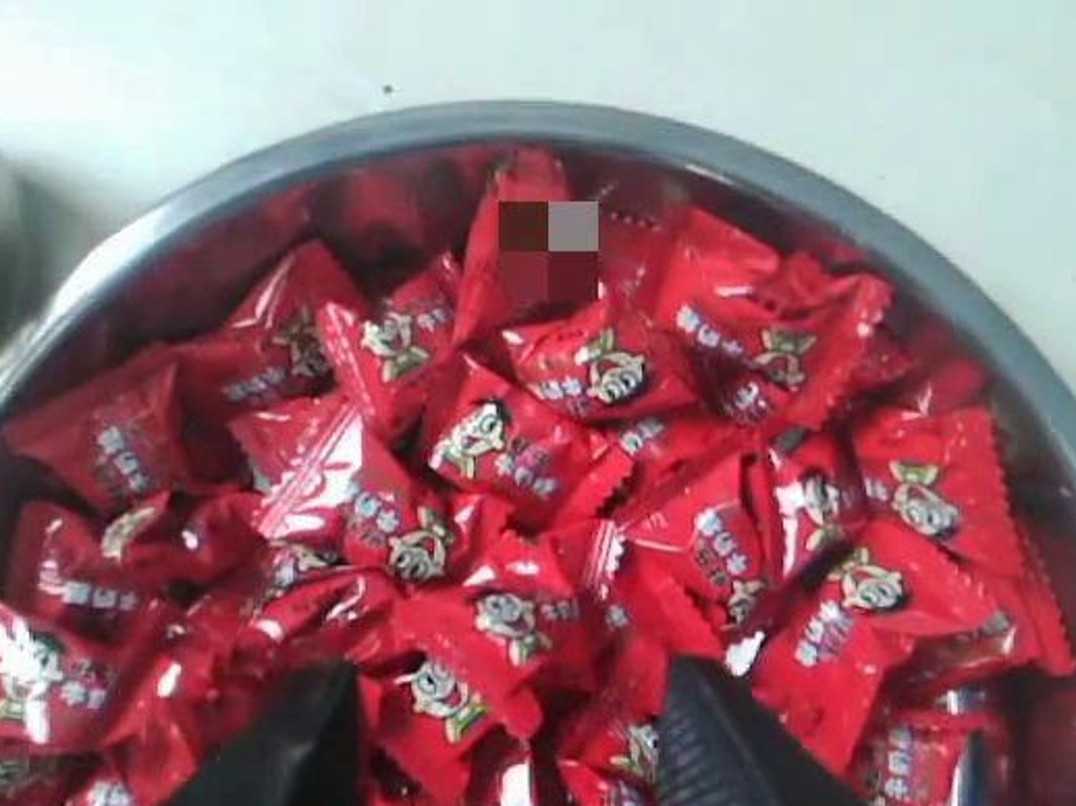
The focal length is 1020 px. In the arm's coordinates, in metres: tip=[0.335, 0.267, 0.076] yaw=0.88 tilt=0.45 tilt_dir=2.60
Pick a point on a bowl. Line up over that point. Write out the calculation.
Bowl: pixel (167, 279)
Going straight down, the gripper lands at: (529, 668)
Error right in the picture ≈ -0.069 m
Error up in the picture ≈ 0.070 m
Picture right, in the arm's axes = (cos(yaw), sin(yaw)) = (cos(0.88), sin(0.88)) = (0.637, 0.771)
Picture up, in the arm's axes = (-sin(yaw), cos(yaw)) = (-0.771, 0.637)
Move = error right × picture right + error up × picture up = -0.069 × (0.637, 0.771) + 0.070 × (-0.771, 0.637) = (-0.098, -0.009) m
New position = tip + move = (0.335, 0.267) + (-0.098, -0.009) = (0.237, 0.258) m
Distance to move = √((-0.098)² + (-0.009)²) = 0.098 m
Lined up before moving (within 0.02 m)? 0.098 ≥ 0.02, so no
